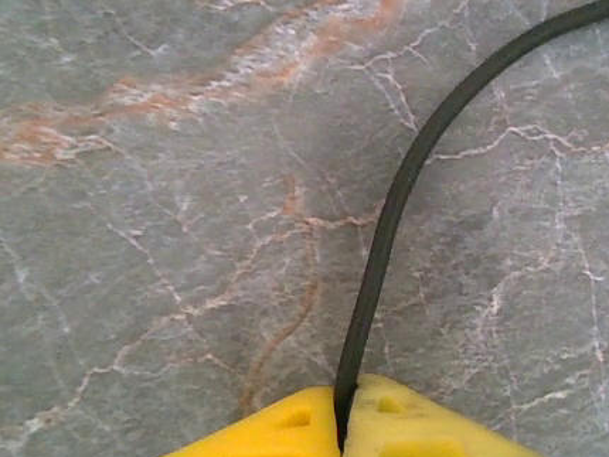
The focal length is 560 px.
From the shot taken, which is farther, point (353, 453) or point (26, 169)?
point (26, 169)

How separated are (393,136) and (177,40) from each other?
0.040m

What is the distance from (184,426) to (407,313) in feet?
0.144

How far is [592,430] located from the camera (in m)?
0.094

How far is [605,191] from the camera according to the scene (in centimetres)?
9.0

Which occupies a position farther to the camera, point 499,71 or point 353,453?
point 499,71

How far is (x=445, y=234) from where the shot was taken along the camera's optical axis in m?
0.093

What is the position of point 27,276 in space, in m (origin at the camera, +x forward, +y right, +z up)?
(0.101, -0.048, -0.008)

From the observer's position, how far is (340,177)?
0.309 feet

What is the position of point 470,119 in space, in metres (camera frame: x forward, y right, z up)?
(0.091, 0.028, 0.018)

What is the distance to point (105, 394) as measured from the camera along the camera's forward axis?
102 millimetres

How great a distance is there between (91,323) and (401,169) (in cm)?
6.0

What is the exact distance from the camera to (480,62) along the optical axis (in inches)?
3.54

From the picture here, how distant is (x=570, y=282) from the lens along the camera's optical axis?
9.2 centimetres

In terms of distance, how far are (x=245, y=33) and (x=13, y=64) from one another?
0.133ft

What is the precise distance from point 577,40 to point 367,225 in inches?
1.84

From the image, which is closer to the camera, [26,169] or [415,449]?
[415,449]

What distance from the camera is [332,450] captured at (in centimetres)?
7.0

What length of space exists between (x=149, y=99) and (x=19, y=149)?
2.4 centimetres

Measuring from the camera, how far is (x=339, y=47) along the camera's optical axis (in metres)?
0.092

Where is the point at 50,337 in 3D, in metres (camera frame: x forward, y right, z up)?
(0.102, -0.044, -0.019)
